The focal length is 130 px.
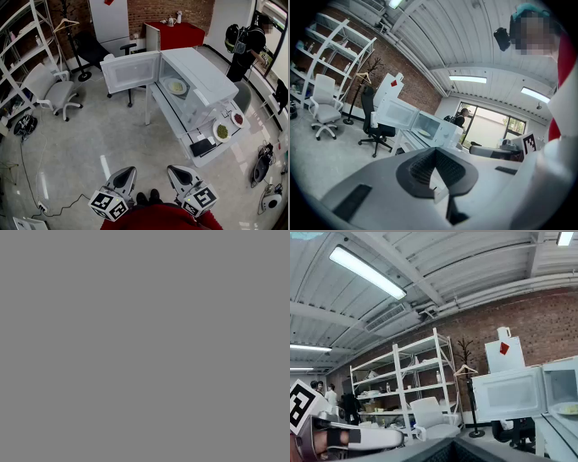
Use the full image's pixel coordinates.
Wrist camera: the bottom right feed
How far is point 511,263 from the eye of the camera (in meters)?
1.889

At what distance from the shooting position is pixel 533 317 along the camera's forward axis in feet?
6.558

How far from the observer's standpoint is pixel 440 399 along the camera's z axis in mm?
2398

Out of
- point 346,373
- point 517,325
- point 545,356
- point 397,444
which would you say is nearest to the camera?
point 397,444

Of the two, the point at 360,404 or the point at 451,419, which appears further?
the point at 360,404

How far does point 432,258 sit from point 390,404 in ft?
10.058

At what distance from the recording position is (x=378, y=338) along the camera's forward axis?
3833 millimetres

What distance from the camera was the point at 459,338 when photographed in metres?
2.634

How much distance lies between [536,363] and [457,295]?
2.057 metres

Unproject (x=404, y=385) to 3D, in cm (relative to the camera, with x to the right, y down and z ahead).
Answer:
(-70.0, 88.0, 287.8)

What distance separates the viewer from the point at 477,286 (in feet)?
8.161

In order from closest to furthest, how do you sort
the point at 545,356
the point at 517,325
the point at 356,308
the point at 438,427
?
the point at 438,427 < the point at 545,356 < the point at 517,325 < the point at 356,308

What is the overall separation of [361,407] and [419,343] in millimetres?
2449

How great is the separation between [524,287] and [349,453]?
2848 millimetres

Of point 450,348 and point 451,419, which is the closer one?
point 451,419

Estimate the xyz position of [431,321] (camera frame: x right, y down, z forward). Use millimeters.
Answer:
(-53, -600, 3009)

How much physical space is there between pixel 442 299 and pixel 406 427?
268.6cm

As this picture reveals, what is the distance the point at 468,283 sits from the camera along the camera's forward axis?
2.393 m

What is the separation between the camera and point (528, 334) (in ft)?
6.513

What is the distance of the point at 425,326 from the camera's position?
310.9cm

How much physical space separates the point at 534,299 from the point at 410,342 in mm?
2895

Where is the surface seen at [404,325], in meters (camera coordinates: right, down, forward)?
(-0.706, -0.529, 3.144)
